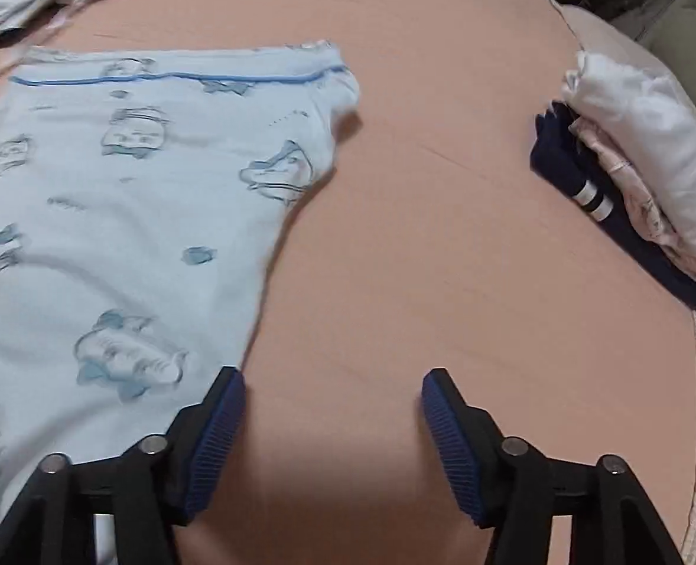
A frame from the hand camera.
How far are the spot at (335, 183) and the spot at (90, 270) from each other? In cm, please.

Roughly 12.0 centimetres.

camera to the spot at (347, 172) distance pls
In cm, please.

Close to 18.0 centimetres.

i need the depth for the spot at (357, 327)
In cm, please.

It's roughly 14.3 centimetres from the lens.

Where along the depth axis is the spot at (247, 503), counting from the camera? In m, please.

The depth is 0.105 metres.

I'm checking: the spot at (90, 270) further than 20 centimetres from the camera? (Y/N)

N

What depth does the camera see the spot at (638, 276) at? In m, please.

Close to 0.201 metres.

